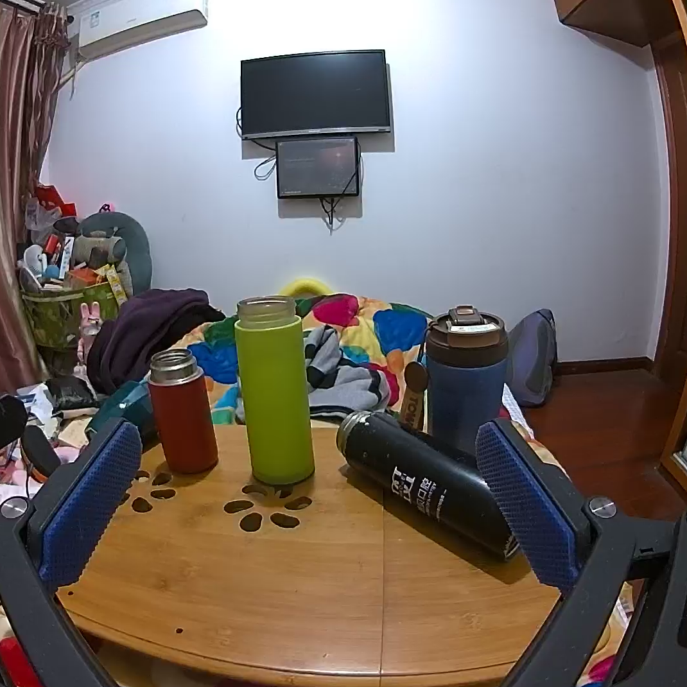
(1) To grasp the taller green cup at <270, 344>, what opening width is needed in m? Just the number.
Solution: 0.060
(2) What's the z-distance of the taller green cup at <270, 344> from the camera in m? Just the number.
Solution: 0.338
